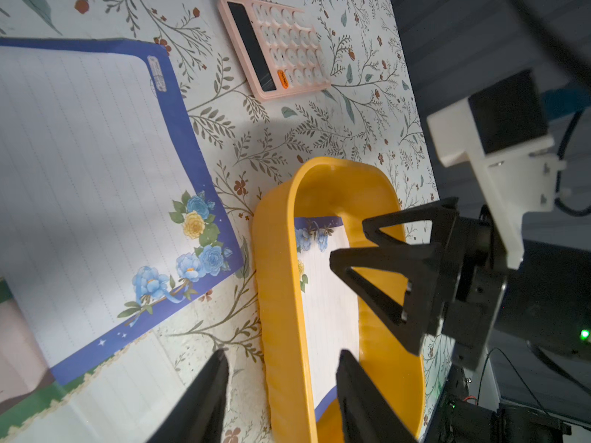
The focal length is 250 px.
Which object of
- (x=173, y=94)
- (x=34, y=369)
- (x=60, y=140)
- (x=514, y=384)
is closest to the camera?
(x=34, y=369)

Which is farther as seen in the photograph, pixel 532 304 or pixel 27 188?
pixel 532 304

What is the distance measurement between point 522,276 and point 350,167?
130mm

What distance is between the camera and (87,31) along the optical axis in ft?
0.485

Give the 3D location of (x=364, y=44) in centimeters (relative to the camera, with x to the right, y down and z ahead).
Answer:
(10.8, -26.7, 40.6)

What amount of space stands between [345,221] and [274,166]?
10.2 cm

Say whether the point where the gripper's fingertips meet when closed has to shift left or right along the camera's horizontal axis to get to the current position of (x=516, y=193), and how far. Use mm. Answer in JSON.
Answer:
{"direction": "right", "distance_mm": 116}

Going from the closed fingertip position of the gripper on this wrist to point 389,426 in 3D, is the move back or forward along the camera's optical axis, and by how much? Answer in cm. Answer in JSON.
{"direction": "back", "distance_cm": 3.2}

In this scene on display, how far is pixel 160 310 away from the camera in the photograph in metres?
0.158

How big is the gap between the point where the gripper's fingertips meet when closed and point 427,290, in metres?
0.102

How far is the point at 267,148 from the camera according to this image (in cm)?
24.0

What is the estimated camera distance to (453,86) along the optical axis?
21.75 inches

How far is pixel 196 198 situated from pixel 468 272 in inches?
7.31

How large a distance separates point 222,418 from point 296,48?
0.988ft

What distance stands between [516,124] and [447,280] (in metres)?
0.078

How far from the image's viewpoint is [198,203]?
0.184 meters

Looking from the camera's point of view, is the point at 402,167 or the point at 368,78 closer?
the point at 368,78

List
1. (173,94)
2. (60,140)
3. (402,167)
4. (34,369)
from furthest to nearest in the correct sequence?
(402,167), (173,94), (60,140), (34,369)

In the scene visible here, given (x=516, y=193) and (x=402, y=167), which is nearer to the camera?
(x=516, y=193)

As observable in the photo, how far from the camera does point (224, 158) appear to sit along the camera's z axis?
0.673ft

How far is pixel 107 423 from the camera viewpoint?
0.128 meters

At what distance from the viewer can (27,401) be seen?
4.29 inches

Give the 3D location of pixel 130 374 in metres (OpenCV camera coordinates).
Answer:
(-0.097, 0.084, 0.140)

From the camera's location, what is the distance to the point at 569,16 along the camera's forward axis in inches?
17.01

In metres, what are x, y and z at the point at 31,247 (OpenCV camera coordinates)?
(-0.136, 0.013, 0.120)

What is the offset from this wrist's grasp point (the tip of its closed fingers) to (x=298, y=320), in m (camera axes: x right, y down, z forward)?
(0.007, 0.007, 0.060)

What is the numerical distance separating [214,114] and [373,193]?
0.169m
